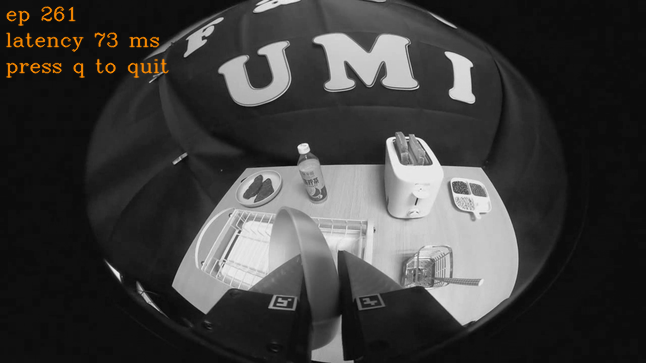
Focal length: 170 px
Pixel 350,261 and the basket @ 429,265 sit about 302 mm from each other.
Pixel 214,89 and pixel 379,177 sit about 840 mm from each other.
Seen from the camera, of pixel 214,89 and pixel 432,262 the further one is pixel 214,89.
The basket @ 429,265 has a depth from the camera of 285 mm.
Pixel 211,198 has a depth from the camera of 884 mm.
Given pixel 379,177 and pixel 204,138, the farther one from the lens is pixel 204,138.
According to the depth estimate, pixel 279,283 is 84 mm from the camera.
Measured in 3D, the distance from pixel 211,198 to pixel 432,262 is 1164 mm.
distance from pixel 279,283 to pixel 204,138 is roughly 967 mm
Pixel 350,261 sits 118 mm from the camera.
